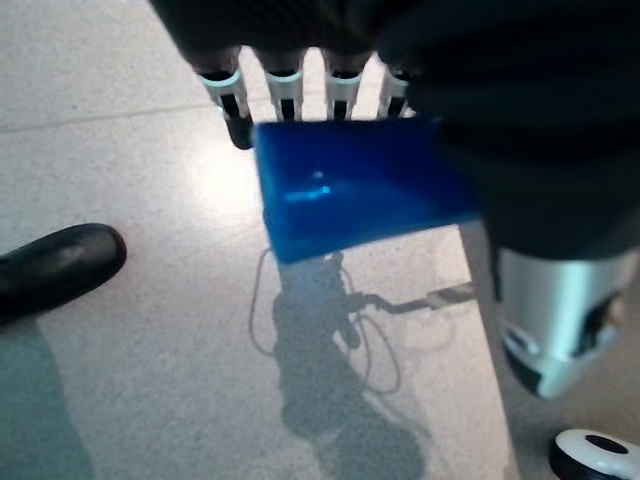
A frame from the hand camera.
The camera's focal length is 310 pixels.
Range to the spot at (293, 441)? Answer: Roughly 37.6 centimetres.
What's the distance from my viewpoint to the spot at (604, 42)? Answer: Roughly 4.3 centimetres.
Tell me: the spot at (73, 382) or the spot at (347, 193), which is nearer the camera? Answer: The spot at (347, 193).
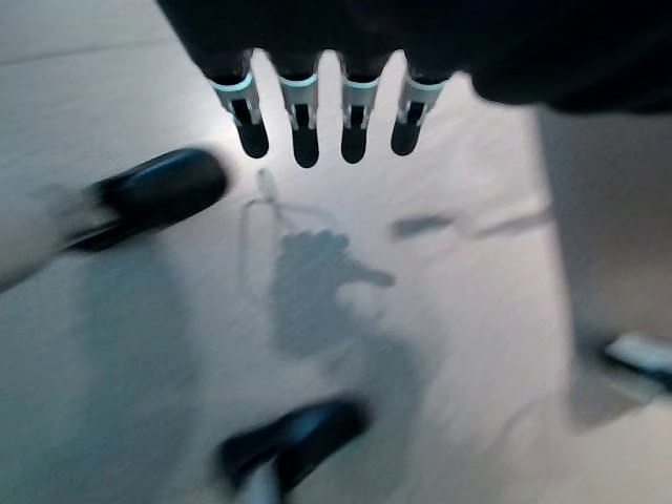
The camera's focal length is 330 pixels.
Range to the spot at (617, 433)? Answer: Roughly 51.8 centimetres.
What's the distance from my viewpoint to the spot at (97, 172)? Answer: Roughly 36.8 centimetres.
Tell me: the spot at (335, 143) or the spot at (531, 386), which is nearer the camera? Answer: The spot at (335, 143).
